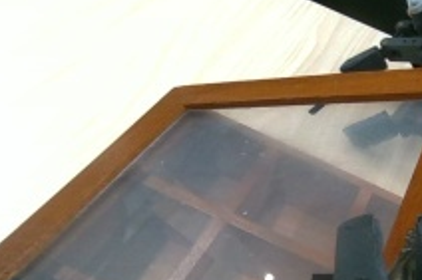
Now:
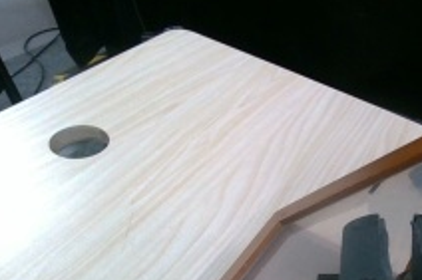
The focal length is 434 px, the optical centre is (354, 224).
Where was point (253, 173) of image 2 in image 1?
[157, 61]
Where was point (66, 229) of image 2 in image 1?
out of view
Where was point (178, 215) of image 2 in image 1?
[59, 102]
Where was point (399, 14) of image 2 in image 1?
out of view
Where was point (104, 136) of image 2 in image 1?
out of view
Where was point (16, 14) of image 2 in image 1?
out of view
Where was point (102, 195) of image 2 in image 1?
out of view
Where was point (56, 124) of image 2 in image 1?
out of view
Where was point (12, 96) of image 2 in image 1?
out of view
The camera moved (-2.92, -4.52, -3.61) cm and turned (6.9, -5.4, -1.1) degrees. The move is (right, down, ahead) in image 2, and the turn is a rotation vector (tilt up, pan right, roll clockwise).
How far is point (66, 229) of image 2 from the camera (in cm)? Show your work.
Match in image 1: out of view, so can't triangulate
Depth by eye ~ 34.2 cm
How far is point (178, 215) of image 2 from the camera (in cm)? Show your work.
Match in image 1: (59, 102)
Lens distortion: small
Corrected for the turn = (59, 102) rotated by (-6.9, 5.4, 1.1) degrees = (124, 157)
Disparity in y = 157 - 215 = -58 px
Pixels from centre = 157 - 224 = -67 px
Depth = (focal length * move down - pixels from centre * move ahead) / disparity = (434 * (-4.52) - (-67) * (-3.61)) / (-58) = (-1961.68 - 241.87) / (-58) = -2203.55 / (-58) = 38.0 cm
